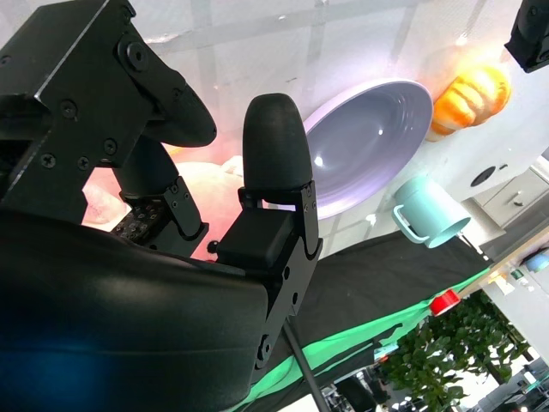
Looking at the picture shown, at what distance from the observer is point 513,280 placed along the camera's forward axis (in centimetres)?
198.0

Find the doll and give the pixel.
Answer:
(207,184)

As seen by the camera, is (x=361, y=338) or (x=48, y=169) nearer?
(x=48, y=169)

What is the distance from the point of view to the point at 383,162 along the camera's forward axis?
16.81 inches

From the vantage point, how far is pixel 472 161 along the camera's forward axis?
1.957 feet

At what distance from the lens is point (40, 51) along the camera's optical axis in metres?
0.07

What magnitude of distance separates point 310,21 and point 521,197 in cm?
195.1

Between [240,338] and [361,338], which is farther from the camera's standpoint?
[361,338]

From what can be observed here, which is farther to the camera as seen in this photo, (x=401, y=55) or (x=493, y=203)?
(x=493, y=203)

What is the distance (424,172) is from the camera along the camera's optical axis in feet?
1.75

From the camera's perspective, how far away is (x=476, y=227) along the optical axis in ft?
6.08

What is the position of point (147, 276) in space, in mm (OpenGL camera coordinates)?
(-23, -12, -61)

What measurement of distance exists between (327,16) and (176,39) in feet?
0.37

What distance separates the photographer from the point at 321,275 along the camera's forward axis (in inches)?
36.96

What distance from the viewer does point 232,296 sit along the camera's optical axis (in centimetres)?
7.7

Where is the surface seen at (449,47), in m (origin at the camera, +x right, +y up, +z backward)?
(0.173, 0.162, -0.336)

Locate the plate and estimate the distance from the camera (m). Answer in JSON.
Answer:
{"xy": [370, 137], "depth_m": 0.391}

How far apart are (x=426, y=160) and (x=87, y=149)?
514mm

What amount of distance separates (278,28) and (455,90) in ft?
0.77
